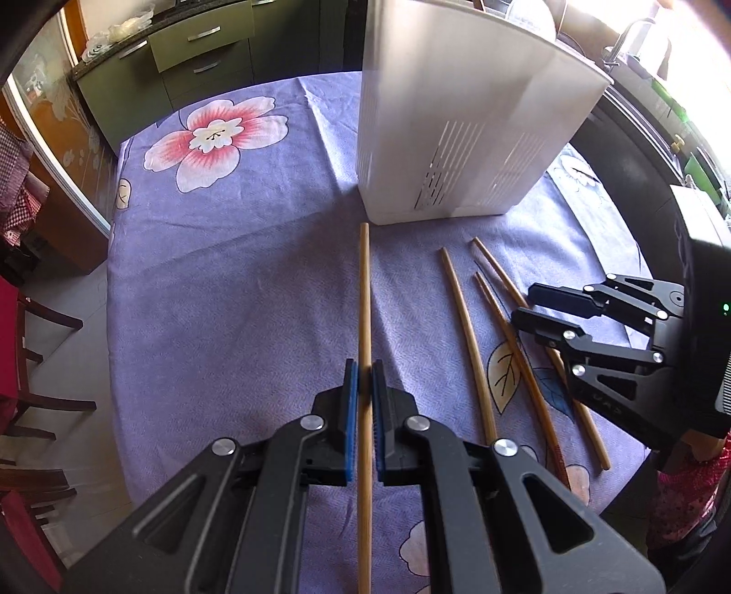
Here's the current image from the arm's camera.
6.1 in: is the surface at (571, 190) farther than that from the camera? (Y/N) Y
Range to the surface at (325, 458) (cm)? 7 cm
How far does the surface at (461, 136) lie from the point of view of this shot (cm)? 12 cm
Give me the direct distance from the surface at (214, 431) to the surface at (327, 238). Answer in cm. 15 cm
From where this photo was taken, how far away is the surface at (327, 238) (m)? 0.19 m
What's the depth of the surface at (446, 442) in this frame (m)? 0.07 m
